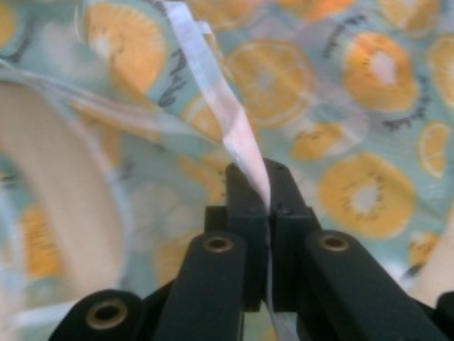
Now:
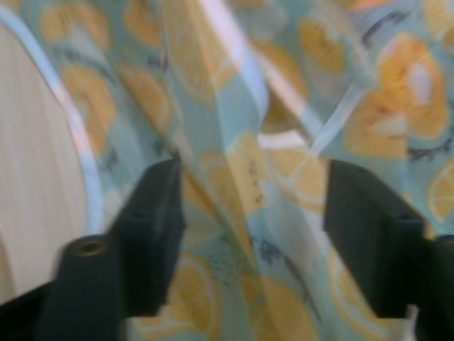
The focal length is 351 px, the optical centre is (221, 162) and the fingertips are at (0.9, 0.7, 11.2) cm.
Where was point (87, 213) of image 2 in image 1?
[118, 215]
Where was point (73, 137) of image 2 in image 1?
[93, 157]
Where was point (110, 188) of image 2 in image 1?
[134, 191]
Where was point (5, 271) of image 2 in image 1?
[70, 272]
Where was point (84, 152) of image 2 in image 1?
[104, 167]
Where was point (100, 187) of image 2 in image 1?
[124, 192]
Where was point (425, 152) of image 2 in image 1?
[401, 121]
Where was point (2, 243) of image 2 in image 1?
[64, 249]
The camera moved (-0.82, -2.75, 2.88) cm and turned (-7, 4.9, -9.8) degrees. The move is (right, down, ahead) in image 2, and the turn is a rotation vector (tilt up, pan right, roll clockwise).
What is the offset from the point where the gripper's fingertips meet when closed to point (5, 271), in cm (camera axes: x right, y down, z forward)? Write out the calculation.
In image 1: (70, 272)
Lens distortion: small
Corrected for the turn = (70, 272) rotated by (7, -4.9, 9.8) degrees = (24, 200)
Shift in y = 200 - 271 = -71 px
Pixels from centre = 200 - 162 = 38 px
Depth = (focal length * move down - pixels from centre * move ahead) / shift = (351 * (-2.75) - 38 * 2.88) / (-71) = (-965.25 - 109.44) / (-71) = -1074.69 / (-71) = 15.1 cm
Right of the camera = (x - centre x) * depth / focal length = (5 - 221) * 15.1 / 351 = -9.3 cm
Down from the camera = (y - centre y) * depth / focal length = (271 - 162) * 15.1 / 351 = 4.7 cm
From the fingertips = (right, down, depth) - fingertips = (-9.3, 4.7, 15.1) - (0.9, 0.7, 11.2) = (-10.2, 4.0, 3.9) cm
Between the fingers? no
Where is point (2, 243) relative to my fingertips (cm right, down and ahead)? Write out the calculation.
In image 1: (64, 249)
Lens distortion: small
Corrected for the turn = (64, 249) rotated by (7, -4.9, 9.8) degrees = (20, 177)
Shift in y = 177 - 243 = -66 px
Pixels from centre = 177 - 162 = 15 px
Depth = (focal length * move down - pixels from centre * move ahead) / shift = (351 * (-2.75) - 15 * 2.88) / (-66) = (-965.25 - 43.2) / (-66) = -1008.45 / (-66) = 15.3 cm
Right of the camera = (x - centre x) * depth / focal length = (2 - 221) * 15.3 / 351 = -9.5 cm
Down from the camera = (y - centre y) * depth / focal length = (243 - 162) * 15.3 / 351 = 3.5 cm
From the fingertips = (right, down, depth) - fingertips = (-9.5, 3.5, 15.3) - (0.9, 0.7, 11.2) = (-10.4, 2.8, 4.1) cm
Between the fingers? no
